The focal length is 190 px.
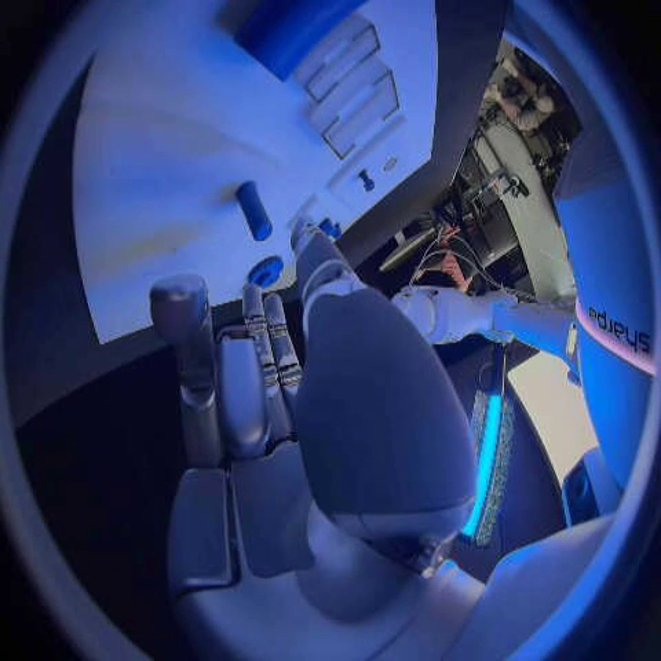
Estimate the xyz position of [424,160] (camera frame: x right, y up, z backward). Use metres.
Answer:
(0.174, 0.239, -0.250)

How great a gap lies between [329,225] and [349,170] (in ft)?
0.250

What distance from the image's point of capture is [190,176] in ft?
0.304

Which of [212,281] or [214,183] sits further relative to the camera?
[212,281]

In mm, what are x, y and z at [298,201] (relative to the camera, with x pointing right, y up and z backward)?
(-33, 119, -196)

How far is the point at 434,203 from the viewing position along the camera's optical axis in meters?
0.548

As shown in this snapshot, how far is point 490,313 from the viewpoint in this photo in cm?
39.0

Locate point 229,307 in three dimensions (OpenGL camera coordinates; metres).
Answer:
(-0.183, 0.032, -0.322)

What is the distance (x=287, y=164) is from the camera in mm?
140

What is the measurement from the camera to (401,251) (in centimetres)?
157.3

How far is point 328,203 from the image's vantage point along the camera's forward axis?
229 mm

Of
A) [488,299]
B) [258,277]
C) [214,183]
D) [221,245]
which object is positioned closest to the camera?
[214,183]

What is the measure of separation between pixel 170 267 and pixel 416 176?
421 millimetres

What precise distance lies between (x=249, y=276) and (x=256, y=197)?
0.513 ft

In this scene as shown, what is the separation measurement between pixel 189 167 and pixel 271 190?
85mm

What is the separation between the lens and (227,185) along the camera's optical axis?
0.122m

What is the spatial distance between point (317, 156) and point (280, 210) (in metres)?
0.065

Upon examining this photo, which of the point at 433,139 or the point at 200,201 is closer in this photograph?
the point at 200,201

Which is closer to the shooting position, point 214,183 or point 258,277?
point 214,183

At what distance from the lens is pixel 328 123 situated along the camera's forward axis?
0.106 m

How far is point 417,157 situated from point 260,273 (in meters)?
0.297

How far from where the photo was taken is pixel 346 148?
0.440ft

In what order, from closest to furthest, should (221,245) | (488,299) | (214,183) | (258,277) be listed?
1. (214,183)
2. (221,245)
3. (258,277)
4. (488,299)
